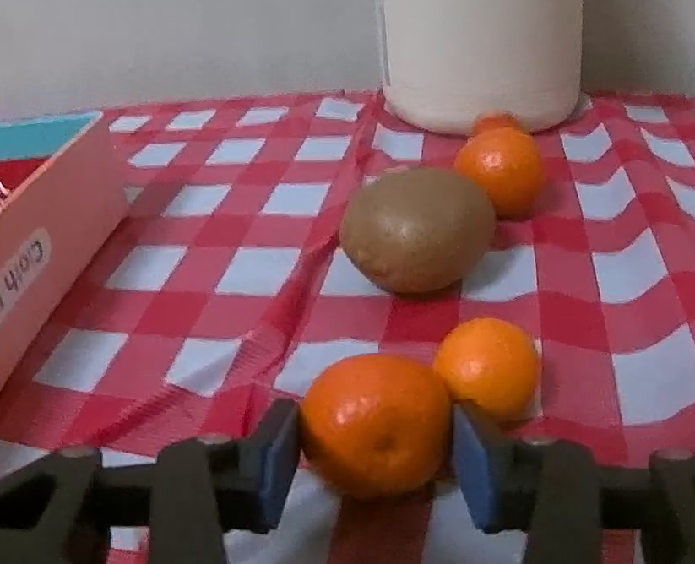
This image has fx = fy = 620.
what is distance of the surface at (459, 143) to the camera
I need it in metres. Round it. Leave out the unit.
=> 0.36
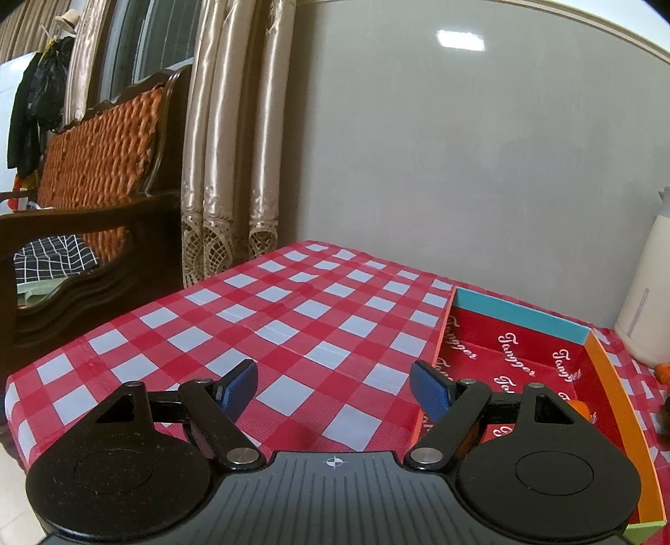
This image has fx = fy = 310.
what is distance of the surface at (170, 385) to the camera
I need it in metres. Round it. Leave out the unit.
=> 0.21
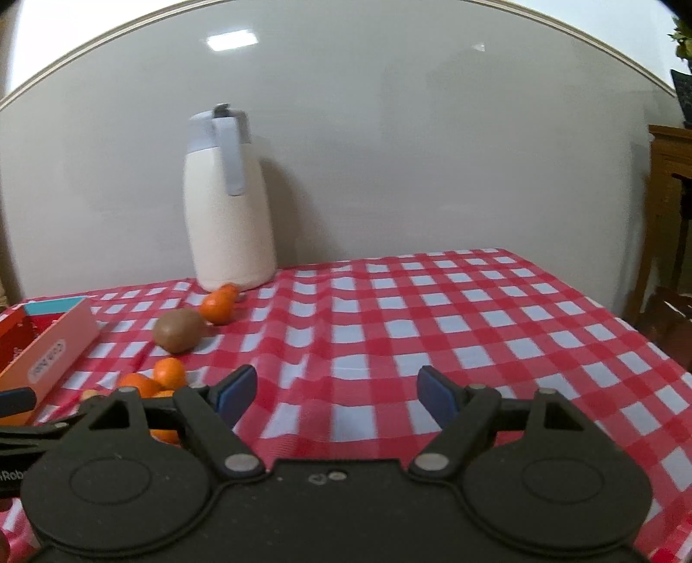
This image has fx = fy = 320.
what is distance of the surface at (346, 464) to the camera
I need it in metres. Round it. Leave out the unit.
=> 0.06
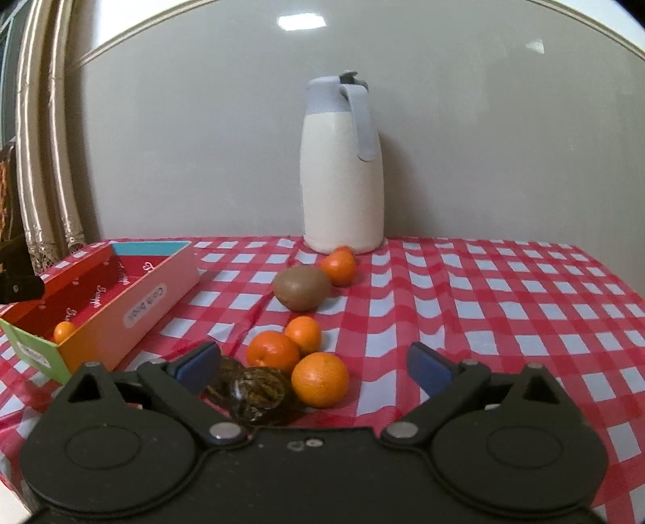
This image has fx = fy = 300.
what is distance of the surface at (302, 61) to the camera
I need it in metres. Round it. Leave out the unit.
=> 0.45
